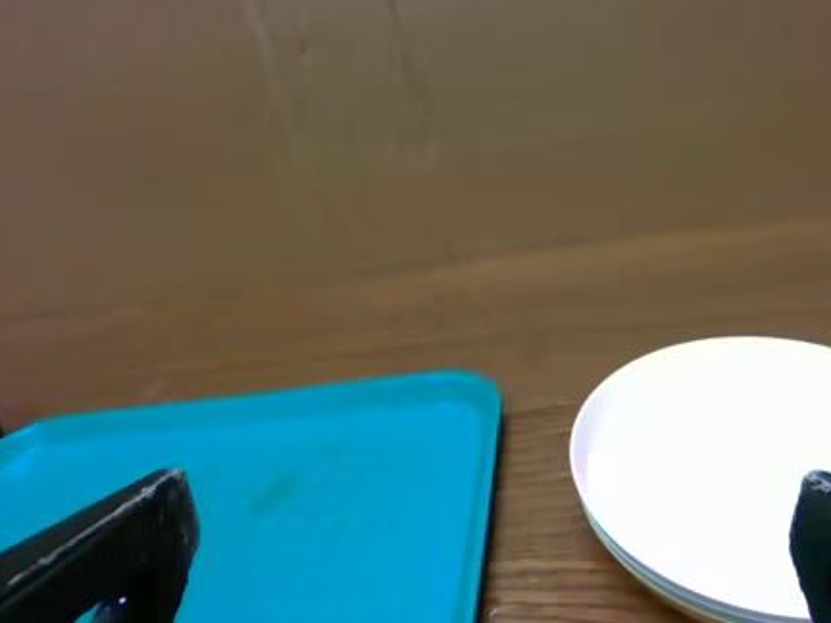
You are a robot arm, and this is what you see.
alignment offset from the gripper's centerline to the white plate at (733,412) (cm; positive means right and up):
[13.6, -14.6]
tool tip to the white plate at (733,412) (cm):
29.5
